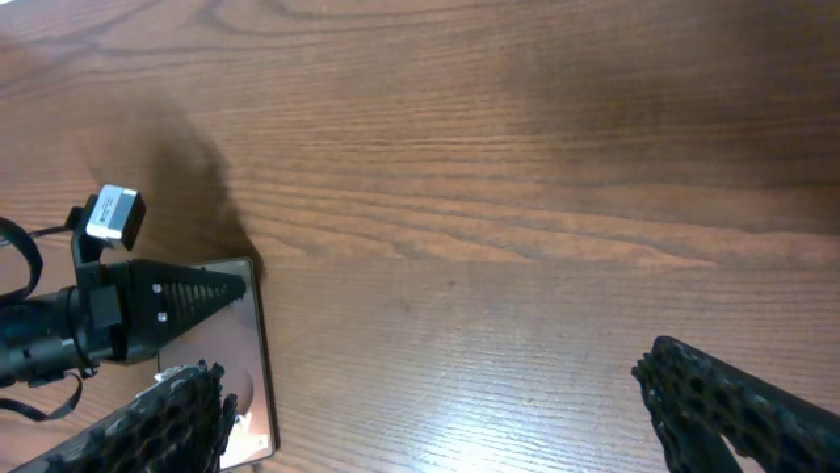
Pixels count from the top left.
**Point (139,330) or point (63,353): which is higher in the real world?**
point (63,353)

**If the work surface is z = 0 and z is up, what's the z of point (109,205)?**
90 mm

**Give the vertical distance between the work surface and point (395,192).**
0 mm

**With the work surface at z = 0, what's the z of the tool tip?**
205 mm

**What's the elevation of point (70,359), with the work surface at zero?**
108 mm

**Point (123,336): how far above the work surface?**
92 mm

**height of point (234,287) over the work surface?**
33 mm

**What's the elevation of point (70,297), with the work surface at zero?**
109 mm

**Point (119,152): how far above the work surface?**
0 mm

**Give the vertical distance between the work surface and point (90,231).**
100 mm

